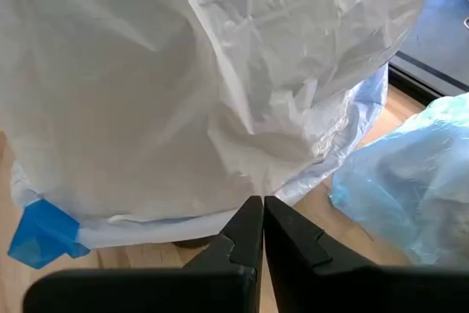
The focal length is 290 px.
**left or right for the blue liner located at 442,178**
Right

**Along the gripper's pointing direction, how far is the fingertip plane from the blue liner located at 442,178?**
10.8 cm

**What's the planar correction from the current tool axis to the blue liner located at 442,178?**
15.0 cm to the right, 3.6 cm down

